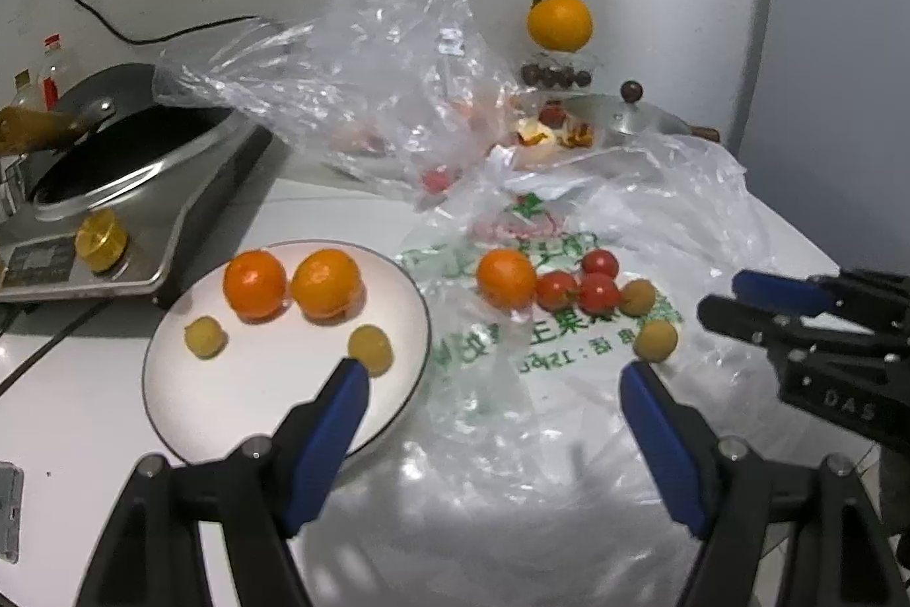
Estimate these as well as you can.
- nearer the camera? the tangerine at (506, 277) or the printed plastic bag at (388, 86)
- The tangerine
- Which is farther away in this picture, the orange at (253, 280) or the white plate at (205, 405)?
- The orange
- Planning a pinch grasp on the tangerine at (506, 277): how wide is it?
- 38mm
